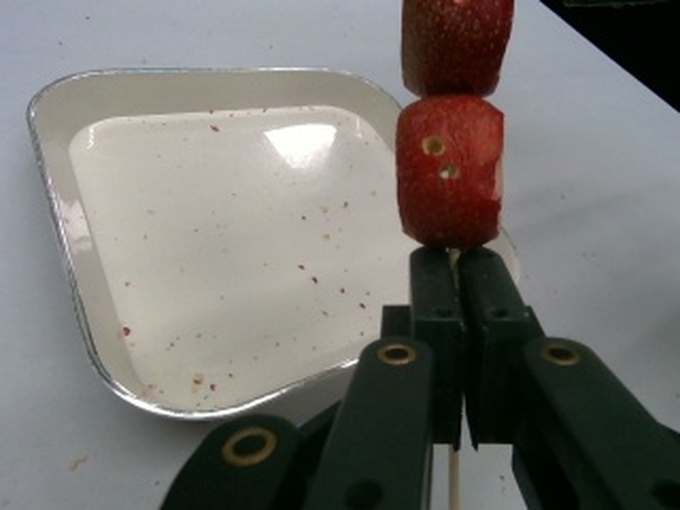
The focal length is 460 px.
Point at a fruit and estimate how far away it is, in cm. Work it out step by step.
Location: (449, 143)
Endpoints: (449, 96), (449, 247)
Span in the image = 247 - 96 = 151 px
True span ≈ 2.9 cm
Distance from the camera = focal length * true span / span in the image = 460 * 2.9 / 151 = 8.8 cm
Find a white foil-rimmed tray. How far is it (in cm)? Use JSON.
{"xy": [217, 171], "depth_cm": 18.7}
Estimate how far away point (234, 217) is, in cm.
17.5
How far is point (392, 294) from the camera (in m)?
0.18
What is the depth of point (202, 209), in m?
0.17
